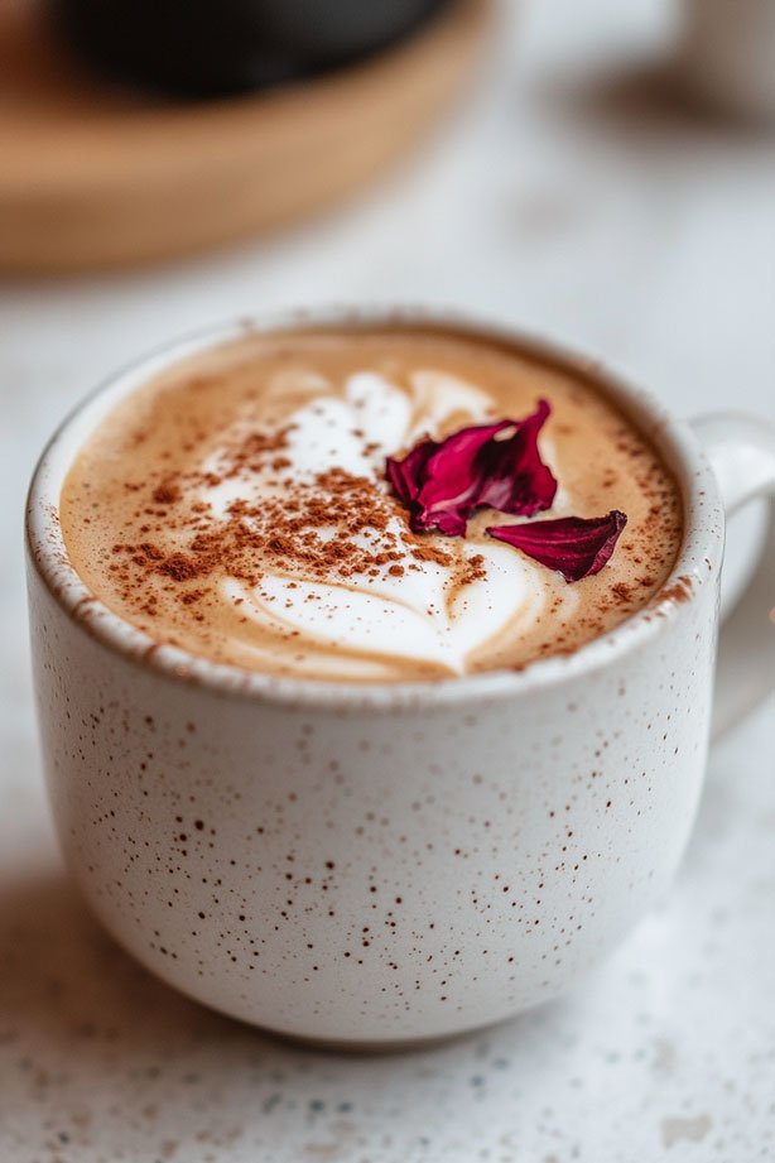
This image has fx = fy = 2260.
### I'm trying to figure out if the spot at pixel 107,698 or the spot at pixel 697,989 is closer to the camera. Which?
The spot at pixel 107,698.

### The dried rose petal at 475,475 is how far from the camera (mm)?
308 millimetres.

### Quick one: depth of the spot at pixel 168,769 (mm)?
279 millimetres.

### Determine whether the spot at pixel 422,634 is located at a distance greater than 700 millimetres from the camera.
Nope.

